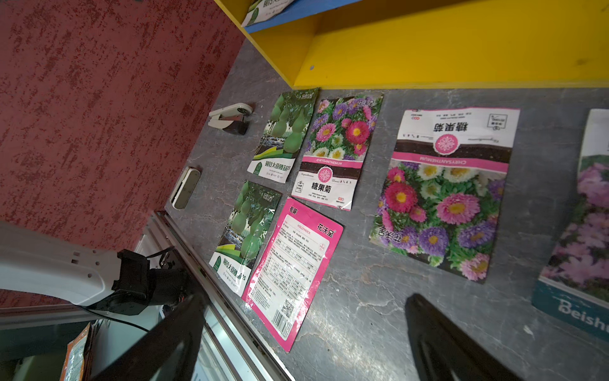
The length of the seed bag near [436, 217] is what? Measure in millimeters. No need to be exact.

I'd put the seed bag near [436, 217] at 170 millimeters.

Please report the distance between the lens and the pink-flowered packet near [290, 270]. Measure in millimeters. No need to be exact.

It's 319 millimeters away.

